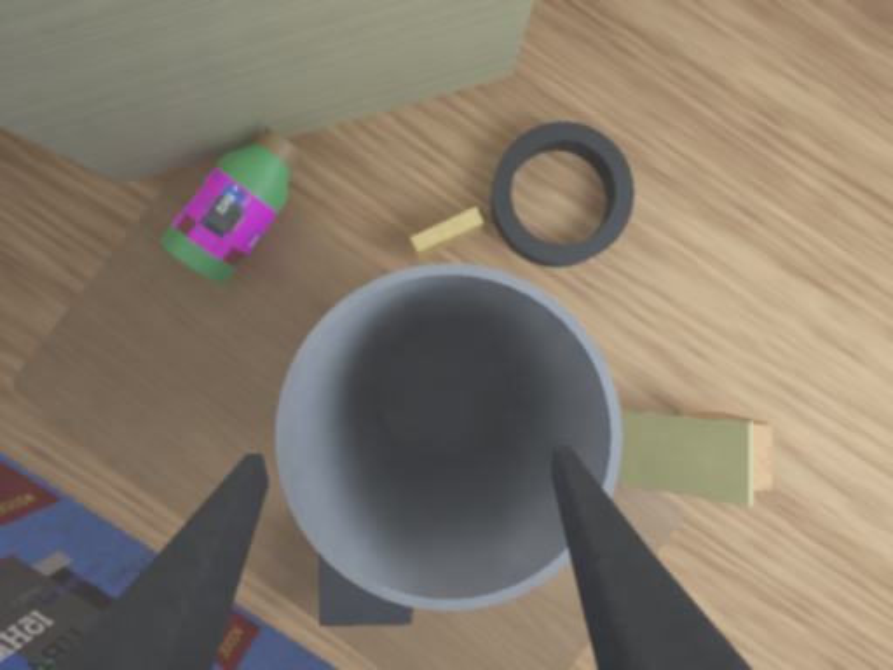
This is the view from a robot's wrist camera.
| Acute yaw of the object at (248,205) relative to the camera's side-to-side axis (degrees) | 53° |
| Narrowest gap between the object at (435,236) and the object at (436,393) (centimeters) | 4.0 cm |
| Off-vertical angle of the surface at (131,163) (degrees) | 0° |
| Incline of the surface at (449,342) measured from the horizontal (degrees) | 0° |
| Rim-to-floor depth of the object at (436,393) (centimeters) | 20.7 cm |
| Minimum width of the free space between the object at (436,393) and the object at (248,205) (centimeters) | 11.5 cm |
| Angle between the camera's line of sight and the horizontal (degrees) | 89° |
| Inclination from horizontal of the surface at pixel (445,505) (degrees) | 87° |
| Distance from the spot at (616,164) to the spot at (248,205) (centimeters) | 26.1 cm |
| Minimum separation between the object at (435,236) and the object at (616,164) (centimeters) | 1.2 cm |
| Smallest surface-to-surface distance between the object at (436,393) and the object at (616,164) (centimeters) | 5.8 cm |
